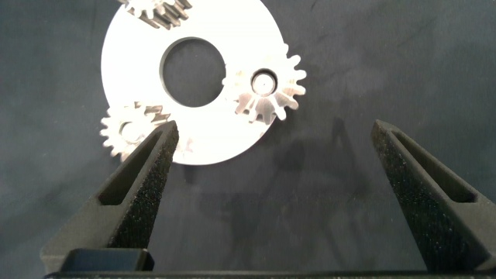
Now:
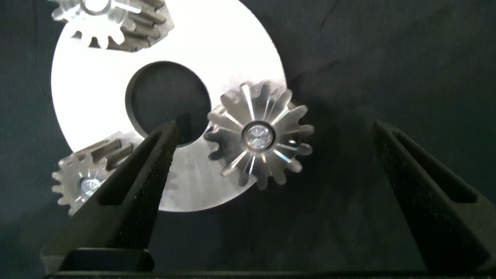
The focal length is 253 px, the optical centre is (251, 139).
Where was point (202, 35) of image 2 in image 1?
[220, 15]
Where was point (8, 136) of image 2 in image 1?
[63, 104]
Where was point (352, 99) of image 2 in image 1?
[339, 65]
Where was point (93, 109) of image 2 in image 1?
[133, 77]
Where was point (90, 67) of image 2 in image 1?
[133, 43]
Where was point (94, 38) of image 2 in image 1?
[143, 13]
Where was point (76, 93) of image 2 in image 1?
[121, 64]
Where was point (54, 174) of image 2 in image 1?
[103, 120]
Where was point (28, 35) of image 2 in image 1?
[88, 22]
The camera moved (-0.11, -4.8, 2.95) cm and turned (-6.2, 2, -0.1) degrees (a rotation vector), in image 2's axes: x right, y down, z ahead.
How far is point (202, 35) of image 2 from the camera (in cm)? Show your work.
In image 1: (220, 15)
Lens distortion: small
Corrected for the turn = (220, 15) rotated by (6.2, -2, 0.1) degrees = (209, -22)
Parallax in y = -22 − 35 = -57 px
Pixels from centre = -22 − 139 = -161 px
Depth = (focal length × move down − pixels from centre × move ahead) / parallax = (253 × (-4.8) − (-161) × 2.95) / (-57) = (-1214.4 − (-474.95)) / (-57) = -739.45 / (-57) = 13.0 cm
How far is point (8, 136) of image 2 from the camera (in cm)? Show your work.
In image 1: (63, 104)
Lens distortion: small
Corrected for the turn = (63, 104) rotated by (6.2, -2, 0.1) degrees = (45, 74)
Parallax in y = 74 − 136 = -62 px
Pixels from centre = 74 − 139 = -65 px
Depth = (focal length × move down − pixels from centre × move ahead) / parallax = (253 × (-4.8) − (-65) × 2.95) / (-62) = (-1214.4 − (-191.75)) / (-62) = -1022.65 / (-62) = 16.5 cm
